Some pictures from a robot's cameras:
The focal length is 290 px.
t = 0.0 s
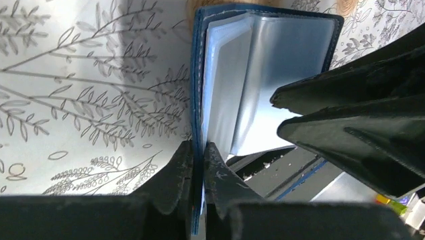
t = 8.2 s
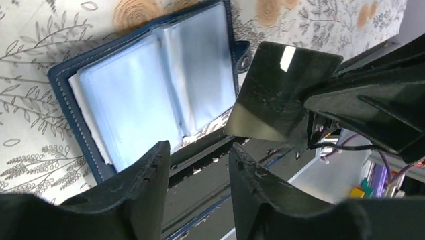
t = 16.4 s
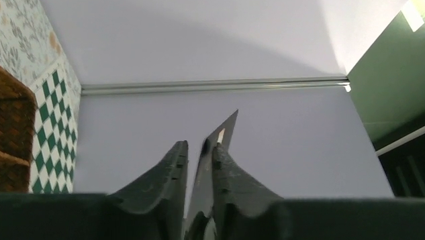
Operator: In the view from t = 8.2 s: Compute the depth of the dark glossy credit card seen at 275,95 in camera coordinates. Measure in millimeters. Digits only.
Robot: 194
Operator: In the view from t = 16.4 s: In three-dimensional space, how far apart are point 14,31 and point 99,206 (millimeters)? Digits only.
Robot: 586
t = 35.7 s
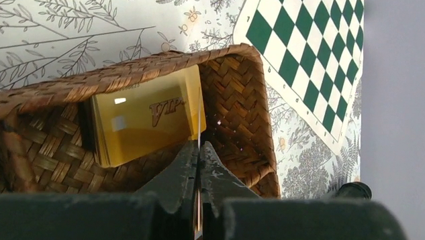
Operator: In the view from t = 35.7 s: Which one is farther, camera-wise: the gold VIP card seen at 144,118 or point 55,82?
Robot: gold VIP card seen at 144,118
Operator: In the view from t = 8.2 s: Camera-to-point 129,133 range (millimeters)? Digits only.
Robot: 191
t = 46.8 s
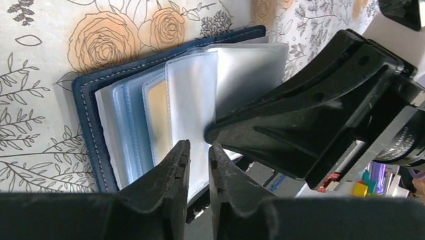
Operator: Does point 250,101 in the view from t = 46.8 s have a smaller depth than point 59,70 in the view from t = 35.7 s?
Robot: No
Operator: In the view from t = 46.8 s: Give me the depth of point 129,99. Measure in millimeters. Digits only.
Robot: 144
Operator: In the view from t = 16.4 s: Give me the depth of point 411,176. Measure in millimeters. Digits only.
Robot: 2582
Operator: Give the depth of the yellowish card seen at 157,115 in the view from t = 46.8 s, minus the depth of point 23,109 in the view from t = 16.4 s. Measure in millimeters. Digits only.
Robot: -216
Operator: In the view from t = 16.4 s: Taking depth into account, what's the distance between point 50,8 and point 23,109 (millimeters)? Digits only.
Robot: 363
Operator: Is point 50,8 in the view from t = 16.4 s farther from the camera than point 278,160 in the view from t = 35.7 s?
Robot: Yes
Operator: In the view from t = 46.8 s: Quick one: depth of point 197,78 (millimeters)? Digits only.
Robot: 176
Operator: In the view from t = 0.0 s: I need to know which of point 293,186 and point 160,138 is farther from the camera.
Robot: point 293,186
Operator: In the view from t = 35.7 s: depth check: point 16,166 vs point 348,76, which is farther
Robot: point 348,76
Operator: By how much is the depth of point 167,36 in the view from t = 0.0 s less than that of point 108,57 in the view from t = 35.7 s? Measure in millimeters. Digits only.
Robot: 61
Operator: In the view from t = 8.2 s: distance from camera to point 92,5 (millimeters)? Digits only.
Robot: 164
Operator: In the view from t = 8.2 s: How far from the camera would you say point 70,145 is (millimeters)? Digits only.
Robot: 184
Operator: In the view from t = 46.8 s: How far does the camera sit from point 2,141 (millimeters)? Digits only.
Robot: 115
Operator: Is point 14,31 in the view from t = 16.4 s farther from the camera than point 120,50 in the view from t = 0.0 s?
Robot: Yes
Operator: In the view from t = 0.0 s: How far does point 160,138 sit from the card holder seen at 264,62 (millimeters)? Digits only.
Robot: 76
